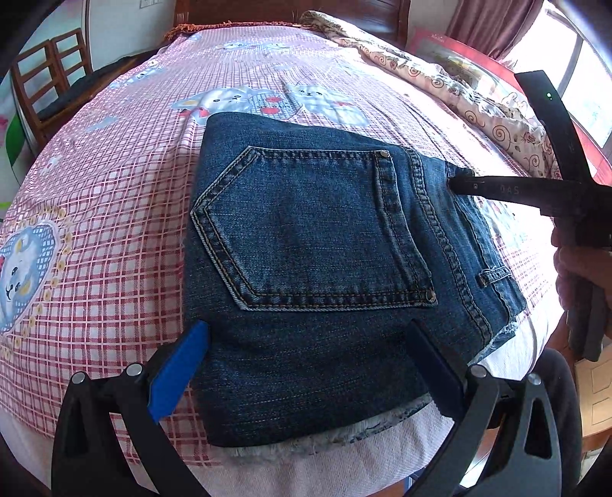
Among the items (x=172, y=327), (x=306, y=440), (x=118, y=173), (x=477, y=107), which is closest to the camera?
(x=306, y=440)

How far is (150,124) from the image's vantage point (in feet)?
0.739

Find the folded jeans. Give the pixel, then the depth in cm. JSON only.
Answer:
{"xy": [321, 244], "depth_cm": 12.8}

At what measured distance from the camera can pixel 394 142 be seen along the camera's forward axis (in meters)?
0.284

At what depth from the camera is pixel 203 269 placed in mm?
109

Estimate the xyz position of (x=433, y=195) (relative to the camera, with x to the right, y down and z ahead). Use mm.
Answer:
(106, -51, 170)

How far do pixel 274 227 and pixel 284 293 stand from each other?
0.038m

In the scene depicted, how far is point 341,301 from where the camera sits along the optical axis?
0.379ft

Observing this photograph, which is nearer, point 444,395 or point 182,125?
point 444,395

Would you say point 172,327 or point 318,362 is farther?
point 172,327

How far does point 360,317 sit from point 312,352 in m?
0.030

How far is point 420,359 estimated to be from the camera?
0.087 metres

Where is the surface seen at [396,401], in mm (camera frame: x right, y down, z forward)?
(47, 74, 96)

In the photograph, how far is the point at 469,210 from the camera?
0.180m

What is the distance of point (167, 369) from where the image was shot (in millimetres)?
66

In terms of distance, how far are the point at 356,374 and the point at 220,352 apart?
0.064 m

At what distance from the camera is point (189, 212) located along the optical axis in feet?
0.392

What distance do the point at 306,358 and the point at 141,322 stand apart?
105 mm
